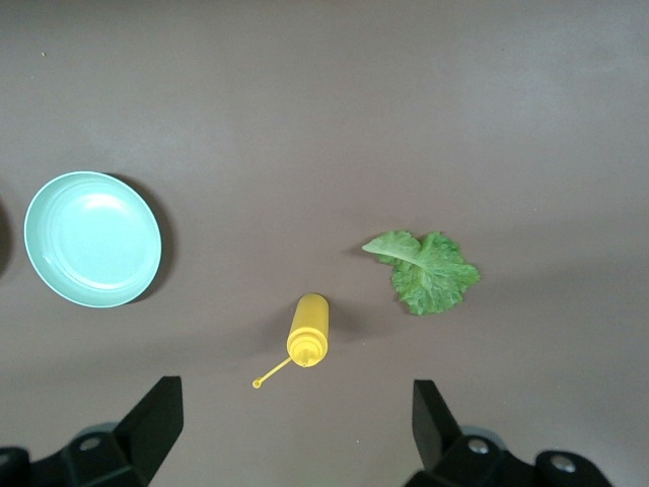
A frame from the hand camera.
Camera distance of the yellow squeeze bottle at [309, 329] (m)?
0.450
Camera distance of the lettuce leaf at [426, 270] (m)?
0.552
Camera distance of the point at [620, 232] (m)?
0.553
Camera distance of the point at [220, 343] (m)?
0.607
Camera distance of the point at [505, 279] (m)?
0.572
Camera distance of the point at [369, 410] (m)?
0.620
